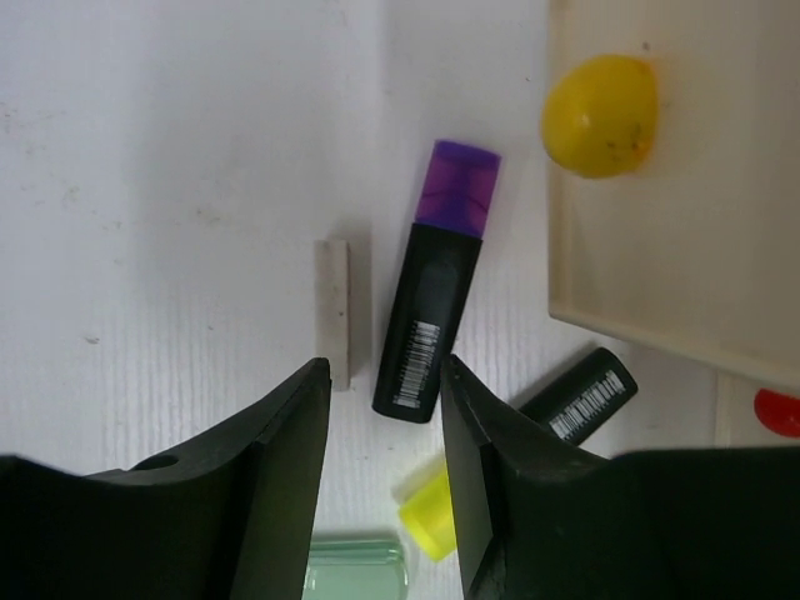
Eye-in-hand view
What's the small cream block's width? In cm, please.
1cm
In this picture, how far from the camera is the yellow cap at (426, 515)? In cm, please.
19cm
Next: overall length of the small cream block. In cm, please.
5cm
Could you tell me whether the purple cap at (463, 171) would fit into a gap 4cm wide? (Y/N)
Y
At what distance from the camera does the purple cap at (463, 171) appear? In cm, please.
18cm
